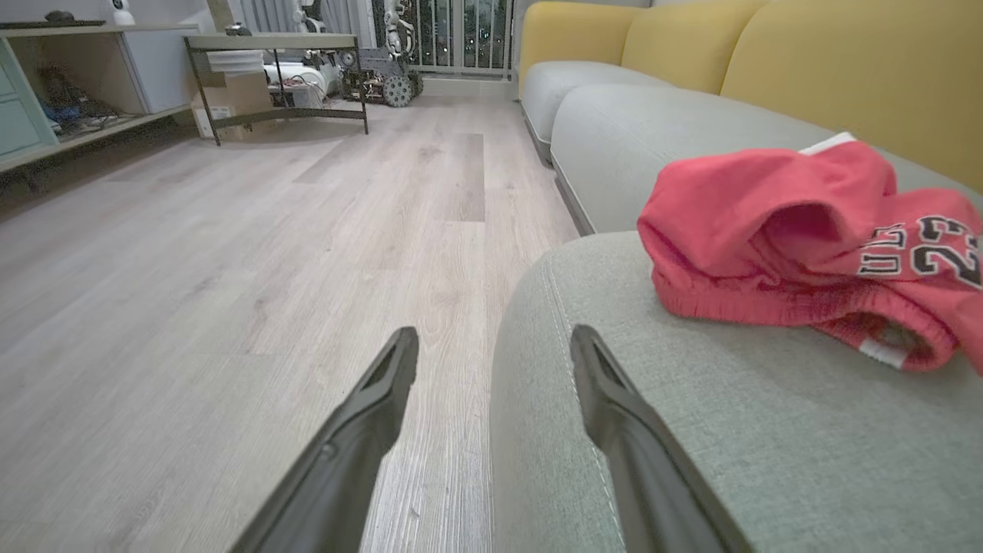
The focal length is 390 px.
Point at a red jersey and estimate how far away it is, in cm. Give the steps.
Pixel: (768, 231)
Opposite edges: (803, 325), (847, 141)
Span in pixels = sqrt((847 - 803)^2 + (325 - 141)^2) = 189 px
Physical span: about 10.8 cm
Distance = focal length * physical span / span in pixels = 390 * 10.8 / 189 = 22.3 cm
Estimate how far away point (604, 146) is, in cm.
93.8
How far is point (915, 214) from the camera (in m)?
0.194
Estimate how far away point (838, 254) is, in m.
0.188
